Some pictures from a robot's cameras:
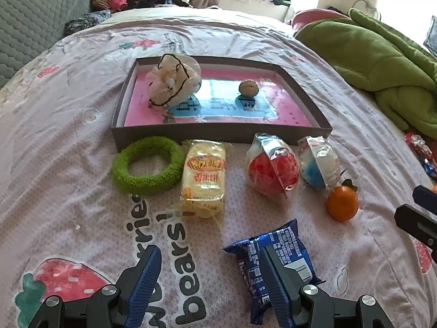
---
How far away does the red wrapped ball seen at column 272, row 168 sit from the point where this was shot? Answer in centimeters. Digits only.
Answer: 16.4
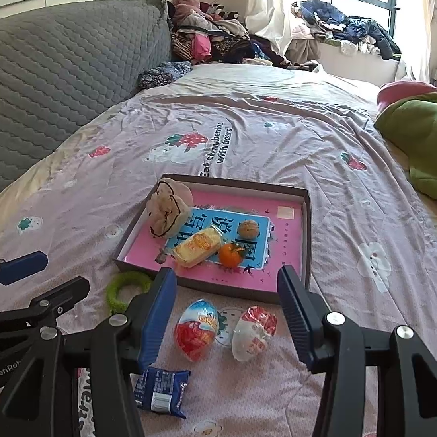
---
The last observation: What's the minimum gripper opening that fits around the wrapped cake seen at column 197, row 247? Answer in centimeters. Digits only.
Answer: 4.3
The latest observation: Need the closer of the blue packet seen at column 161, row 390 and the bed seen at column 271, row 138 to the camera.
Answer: blue packet
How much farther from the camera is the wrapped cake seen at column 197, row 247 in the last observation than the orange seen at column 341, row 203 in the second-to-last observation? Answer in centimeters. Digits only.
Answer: 17.8
